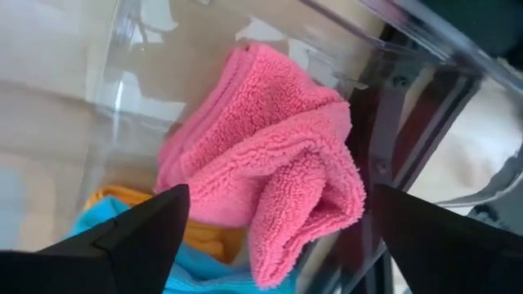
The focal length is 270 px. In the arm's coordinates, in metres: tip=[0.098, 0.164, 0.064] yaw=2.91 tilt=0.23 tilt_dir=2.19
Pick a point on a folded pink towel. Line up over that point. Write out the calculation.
Folded pink towel: at (270, 188)
Spot straight below the gripper: (277, 172)
Offset right in the picture ~ -0.003 m
Offset up in the picture ~ -0.010 m
Picture right, in the arm's axes = (cos(yaw), sin(yaw)) = (cos(2.91), sin(2.91)) = (-0.973, 0.230)
Picture up, in the arm's axes = (-sin(yaw), cos(yaw)) = (-0.230, -0.973)
Move = offset right * picture right + offset up * picture up = -0.003 * (-0.973, 0.230) + (-0.010) * (-0.230, -0.973) = (0.005, 0.009) m
Target = tip + move = (0.098, 0.164) + (0.005, 0.009) = (0.103, 0.173) m
Length of the move = sqrt(0.005**2 + 0.009**2) = 0.010 m
Lined up already (within 0.02 m)? 0.010 < 0.02, so yes
